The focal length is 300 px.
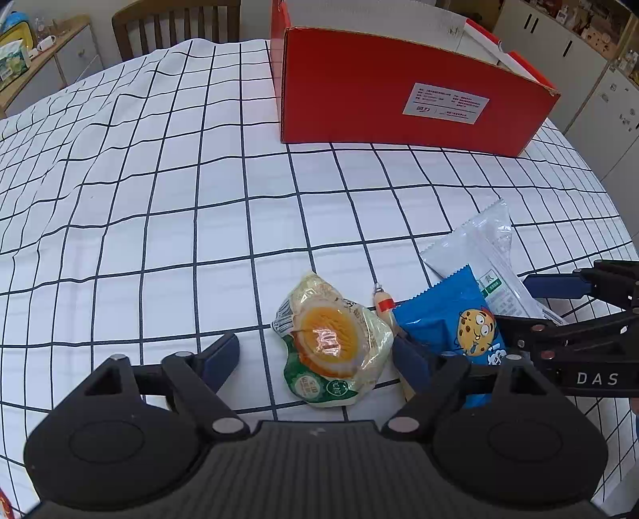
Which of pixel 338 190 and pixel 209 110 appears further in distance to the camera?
pixel 209 110

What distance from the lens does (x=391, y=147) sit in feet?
0.837

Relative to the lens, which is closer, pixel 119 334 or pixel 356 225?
pixel 119 334

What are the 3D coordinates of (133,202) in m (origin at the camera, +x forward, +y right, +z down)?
(0.201, -0.144, -0.051)

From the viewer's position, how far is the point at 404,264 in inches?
7.83

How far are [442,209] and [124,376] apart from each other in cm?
23.7

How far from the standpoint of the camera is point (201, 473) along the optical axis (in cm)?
4.4

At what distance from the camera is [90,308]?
0.522 ft

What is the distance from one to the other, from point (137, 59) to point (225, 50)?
141mm

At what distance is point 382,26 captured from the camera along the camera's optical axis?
30.0 centimetres

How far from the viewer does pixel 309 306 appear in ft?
0.456

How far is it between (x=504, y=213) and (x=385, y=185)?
0.097 meters

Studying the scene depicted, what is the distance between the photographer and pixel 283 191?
217 millimetres

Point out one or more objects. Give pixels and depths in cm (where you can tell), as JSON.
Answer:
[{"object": "counter", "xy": [168, 224], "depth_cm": 19.5}, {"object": "egg pack", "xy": [334, 343], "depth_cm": 13.3}, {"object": "red box", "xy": [399, 92], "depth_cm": 20.0}, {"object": "small sausage stick", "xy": [384, 306]}]

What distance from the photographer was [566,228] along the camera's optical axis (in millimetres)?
243

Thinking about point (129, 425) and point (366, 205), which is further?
point (366, 205)

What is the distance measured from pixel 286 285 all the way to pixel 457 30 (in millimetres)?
437

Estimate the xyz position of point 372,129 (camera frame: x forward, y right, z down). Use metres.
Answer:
(0.238, 0.049, -0.119)
